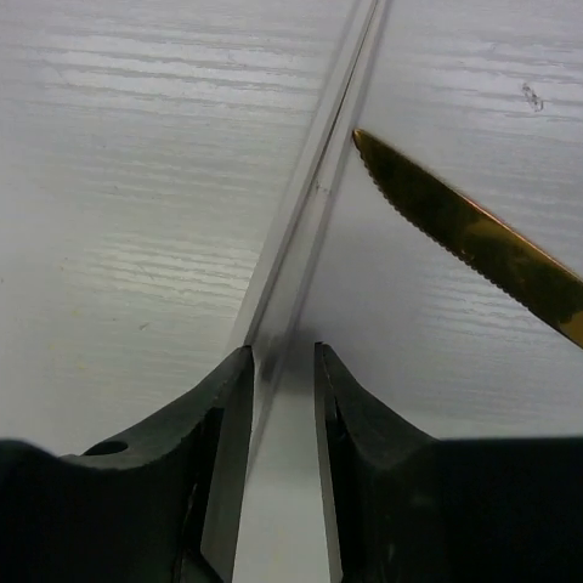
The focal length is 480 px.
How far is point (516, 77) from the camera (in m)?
0.122
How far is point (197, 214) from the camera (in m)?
0.145
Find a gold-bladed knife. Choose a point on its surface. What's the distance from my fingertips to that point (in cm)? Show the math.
Where the fingertips would meet: at (283, 357), depth ≈ 14.9 cm
Gold-bladed knife: at (520, 267), depth ≈ 13.9 cm
Ahead = object depth − fingertip depth = 13.9 − 14.9 = -1.0 cm
Right of the fingertips ≈ 6.9 cm
Down from the fingertips ≈ -2.7 cm
Total distance = √(ahead² + right² + down²) = √((-1.0)² + 6.9² + (-2.7)²) = 7.5 cm
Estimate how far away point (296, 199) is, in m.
0.140
